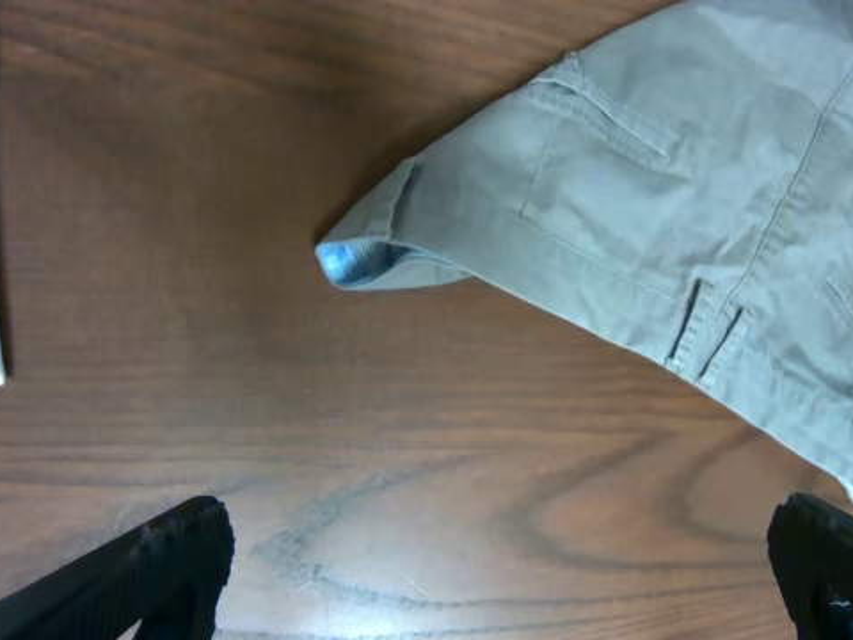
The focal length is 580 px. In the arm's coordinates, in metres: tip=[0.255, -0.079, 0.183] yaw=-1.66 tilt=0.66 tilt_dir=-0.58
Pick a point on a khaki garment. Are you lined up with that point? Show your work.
Khaki garment: at (757, 189)
Spot straight below the gripper: (360, 435)
Offset right in the image ~ 0.233 m
Offset up in the image ~ 0.147 m
Image right, in the arm's axes = (cos(yaw), sin(yaw)) = (cos(-1.66), sin(-1.66)) = (-0.089, -0.996)
Image up, in the arm's axes = (-sin(yaw), cos(yaw)) = (0.996, -0.089)
Move = offset right * image right + offset up * image up = 0.233 * (-0.089, -0.996) + 0.147 * (0.996, -0.089) = (0.126, -0.245) m
Goal = tip + move = (0.255, -0.079) + (0.126, -0.245) = (0.381, -0.324) m
Distance to move = sqrt(0.126**2 + (-0.245)**2) = 0.276 m
Lined up (within 0.02 m)? 0.276 >= 0.02, so no
